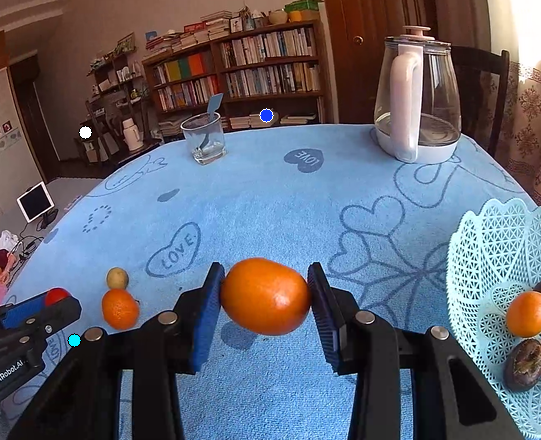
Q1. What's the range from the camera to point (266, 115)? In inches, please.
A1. 73.4 inches

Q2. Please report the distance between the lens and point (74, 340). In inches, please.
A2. 7.1 inches

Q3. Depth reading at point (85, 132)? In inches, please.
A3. 114.8 inches

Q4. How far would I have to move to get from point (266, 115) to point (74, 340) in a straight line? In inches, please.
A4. 76.1 inches

